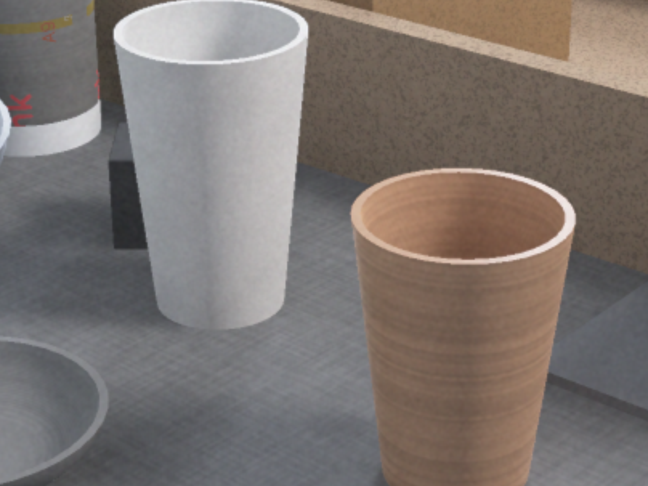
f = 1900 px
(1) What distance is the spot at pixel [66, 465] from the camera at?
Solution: approx. 60.6 cm
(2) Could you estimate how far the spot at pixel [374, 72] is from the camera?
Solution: approx. 82.0 cm
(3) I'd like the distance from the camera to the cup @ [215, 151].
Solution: approx. 68.5 cm
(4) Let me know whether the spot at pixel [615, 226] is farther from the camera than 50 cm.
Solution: yep
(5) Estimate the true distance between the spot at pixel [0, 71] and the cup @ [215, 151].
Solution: approx. 20.8 cm
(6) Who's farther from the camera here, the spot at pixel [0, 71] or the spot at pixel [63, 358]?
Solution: the spot at pixel [0, 71]
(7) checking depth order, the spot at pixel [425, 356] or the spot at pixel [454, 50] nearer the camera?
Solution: the spot at pixel [425, 356]
